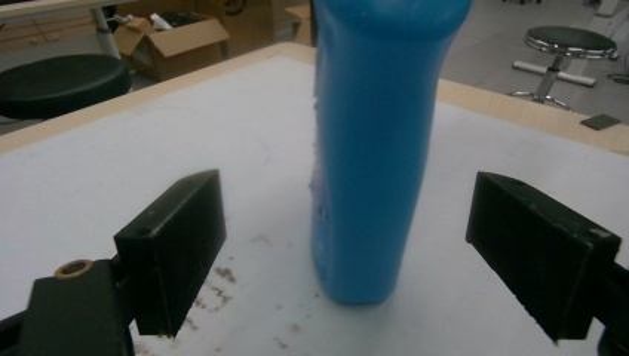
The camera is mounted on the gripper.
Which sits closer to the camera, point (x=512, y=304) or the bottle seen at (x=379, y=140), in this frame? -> The bottle seen at (x=379, y=140).
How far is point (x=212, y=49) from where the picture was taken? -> 222.9 centimetres.
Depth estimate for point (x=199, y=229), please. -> 8.6 centimetres.
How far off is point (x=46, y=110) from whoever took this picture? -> 76.9 centimetres.
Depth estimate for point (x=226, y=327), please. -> 16.8 centimetres.
